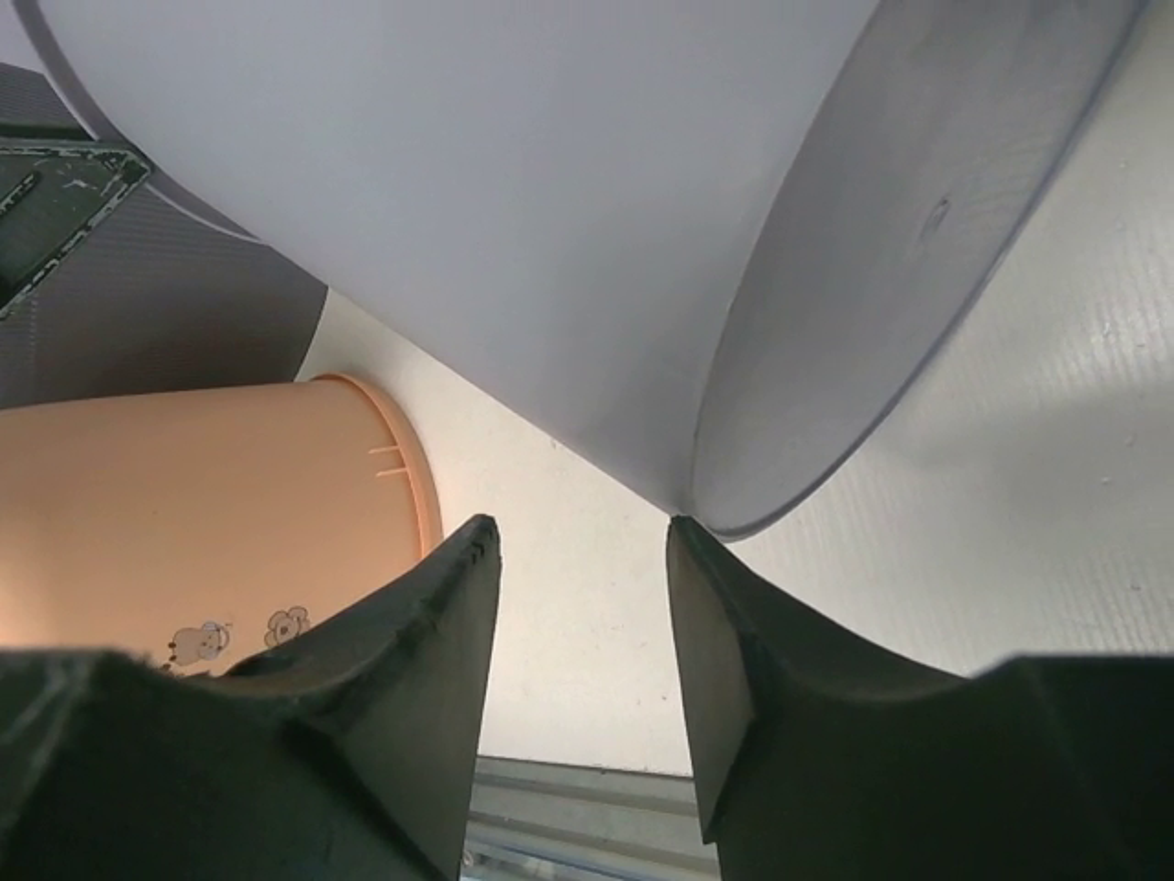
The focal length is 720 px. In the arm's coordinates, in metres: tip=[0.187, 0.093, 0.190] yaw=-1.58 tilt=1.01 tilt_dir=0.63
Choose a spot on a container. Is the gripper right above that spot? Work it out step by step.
Container: pixel (553, 204)
Spot straight below the gripper: (894, 448)
Offset right in the image ~ 0.015 m (measured parallel to the ground, though from here the point appears left of the landing spot)
Offset up in the image ~ 0.060 m
Image right, in the arm's axes = (cos(yaw), sin(yaw)) = (cos(-1.58), sin(-1.58)) = (-0.009, -1.000)
Image up, in the arm's axes = (-sin(yaw), cos(yaw)) = (1.000, -0.009)
Move = offset right * image right + offset up * image up = 0.015 * (-0.009, -1.000) + 0.060 * (1.000, -0.009) = (0.060, -0.016) m
New position = tip + move = (0.187, 0.093) + (0.060, -0.016) = (0.247, 0.077) m
Length of the move = sqrt(0.060**2 + (-0.016)**2) = 0.062 m
Lined up (within 0.02 m)? 0.062 >= 0.02, so no
